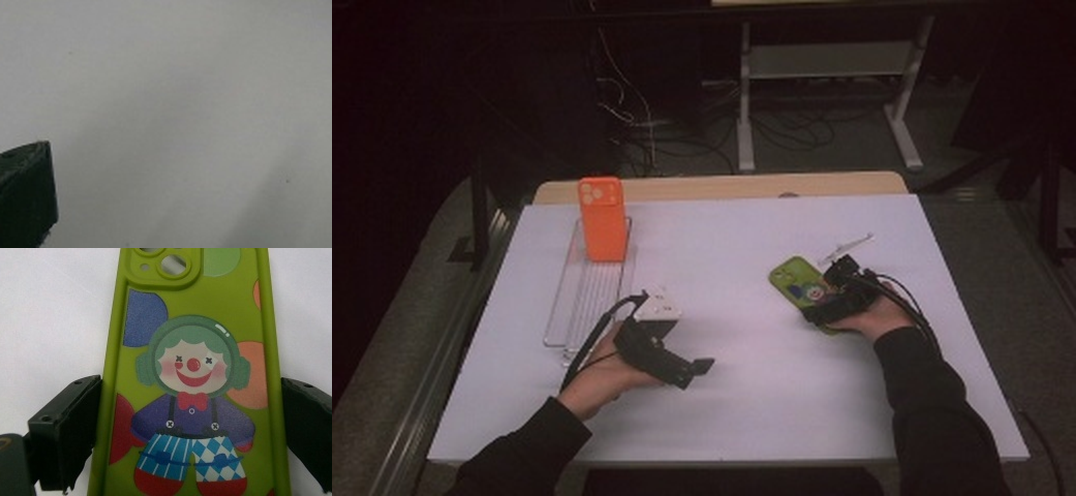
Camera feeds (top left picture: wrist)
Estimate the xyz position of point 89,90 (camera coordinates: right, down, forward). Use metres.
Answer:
(-0.036, -0.016, 0.173)

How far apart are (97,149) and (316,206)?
0.096 m

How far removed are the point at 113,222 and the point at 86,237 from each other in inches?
0.45

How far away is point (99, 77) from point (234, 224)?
9.5 cm

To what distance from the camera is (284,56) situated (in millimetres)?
189

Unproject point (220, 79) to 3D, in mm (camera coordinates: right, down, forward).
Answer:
(28, -23, 178)

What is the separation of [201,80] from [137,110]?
3.6cm

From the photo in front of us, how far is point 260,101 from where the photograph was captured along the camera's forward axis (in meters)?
0.171

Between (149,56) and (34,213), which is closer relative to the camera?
(34,213)

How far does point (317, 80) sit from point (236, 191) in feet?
0.260

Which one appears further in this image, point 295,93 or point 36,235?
point 295,93

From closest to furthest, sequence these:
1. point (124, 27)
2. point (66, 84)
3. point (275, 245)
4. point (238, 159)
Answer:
point (275, 245)
point (238, 159)
point (66, 84)
point (124, 27)

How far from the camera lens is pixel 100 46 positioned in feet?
0.620

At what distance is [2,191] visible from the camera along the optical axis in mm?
69

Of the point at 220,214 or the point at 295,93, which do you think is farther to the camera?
the point at 295,93

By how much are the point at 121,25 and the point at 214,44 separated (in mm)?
52

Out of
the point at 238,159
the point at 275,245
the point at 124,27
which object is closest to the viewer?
the point at 275,245

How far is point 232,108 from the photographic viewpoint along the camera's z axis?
0.169 meters

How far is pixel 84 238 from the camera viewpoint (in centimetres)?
13.5

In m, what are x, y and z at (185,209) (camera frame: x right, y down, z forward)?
(0.008, 0.034, 0.141)

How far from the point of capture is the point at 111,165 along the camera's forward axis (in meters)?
0.151

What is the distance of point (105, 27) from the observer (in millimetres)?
197

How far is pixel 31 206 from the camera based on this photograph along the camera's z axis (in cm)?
7.8
